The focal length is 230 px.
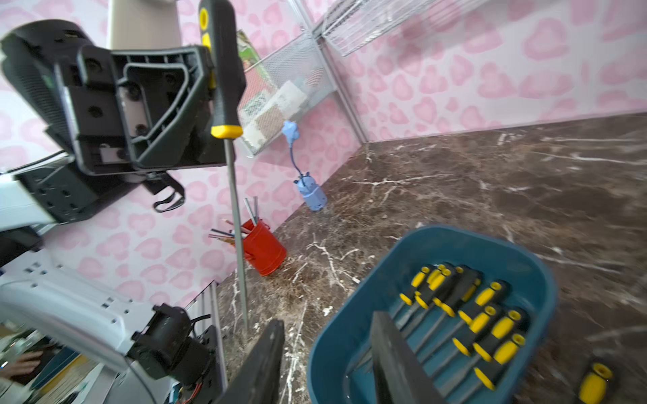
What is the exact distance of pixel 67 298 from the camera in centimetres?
32.9

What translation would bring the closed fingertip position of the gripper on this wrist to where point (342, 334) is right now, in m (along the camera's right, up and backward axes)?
(0.027, -0.108, -0.197)

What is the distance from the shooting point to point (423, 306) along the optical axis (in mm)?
289

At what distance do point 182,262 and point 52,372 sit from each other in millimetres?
551

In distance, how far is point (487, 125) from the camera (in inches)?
21.17

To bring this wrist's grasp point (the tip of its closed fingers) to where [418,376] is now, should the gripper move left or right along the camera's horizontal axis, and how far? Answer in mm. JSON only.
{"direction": "right", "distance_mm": 27}

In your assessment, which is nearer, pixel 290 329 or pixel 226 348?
pixel 290 329

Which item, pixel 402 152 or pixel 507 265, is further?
pixel 402 152

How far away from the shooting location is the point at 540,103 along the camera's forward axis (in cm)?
44.1

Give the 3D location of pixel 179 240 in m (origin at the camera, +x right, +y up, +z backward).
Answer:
(-0.429, -0.107, -0.686)

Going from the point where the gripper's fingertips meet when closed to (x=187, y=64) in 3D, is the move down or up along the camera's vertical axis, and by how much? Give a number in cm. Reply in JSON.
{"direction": "up", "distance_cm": 12.3}

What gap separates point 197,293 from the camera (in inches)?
28.70

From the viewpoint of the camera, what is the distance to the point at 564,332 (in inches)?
8.40

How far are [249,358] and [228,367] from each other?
45.0 centimetres

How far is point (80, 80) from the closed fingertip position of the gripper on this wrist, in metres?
0.19

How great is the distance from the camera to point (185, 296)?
71.4 cm

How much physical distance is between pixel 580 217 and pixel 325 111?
72.2 cm

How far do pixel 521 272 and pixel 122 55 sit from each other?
373 millimetres

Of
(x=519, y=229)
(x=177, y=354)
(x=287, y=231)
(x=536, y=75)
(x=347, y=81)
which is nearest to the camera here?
(x=519, y=229)

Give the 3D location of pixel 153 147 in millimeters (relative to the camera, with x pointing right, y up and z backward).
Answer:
(-99, 30, -134)

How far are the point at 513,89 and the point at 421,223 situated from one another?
0.33 metres

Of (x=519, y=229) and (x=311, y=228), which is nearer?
(x=519, y=229)

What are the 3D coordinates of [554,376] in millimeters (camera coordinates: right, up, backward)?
(204, -142, -197)

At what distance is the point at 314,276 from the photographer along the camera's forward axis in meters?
0.48

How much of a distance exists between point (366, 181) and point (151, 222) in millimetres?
628

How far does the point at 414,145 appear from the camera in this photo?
641 millimetres

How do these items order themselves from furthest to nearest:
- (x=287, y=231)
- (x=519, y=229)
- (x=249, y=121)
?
(x=287, y=231), (x=249, y=121), (x=519, y=229)
